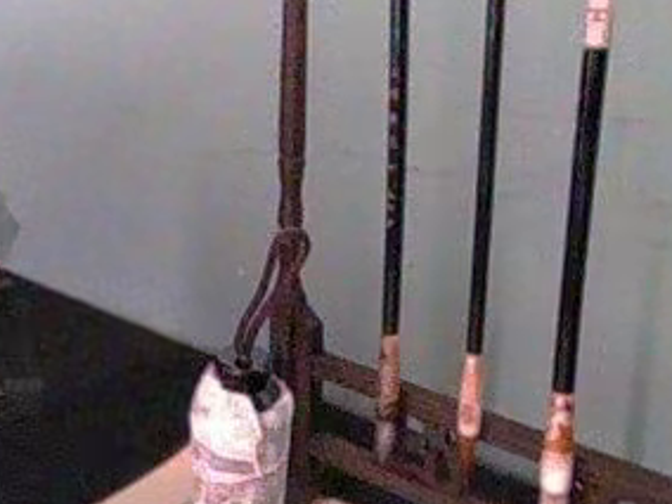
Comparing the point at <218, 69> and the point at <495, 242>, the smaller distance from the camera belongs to the point at <495, 242>.
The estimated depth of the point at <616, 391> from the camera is 53 cm.
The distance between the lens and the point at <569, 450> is 40 cm.
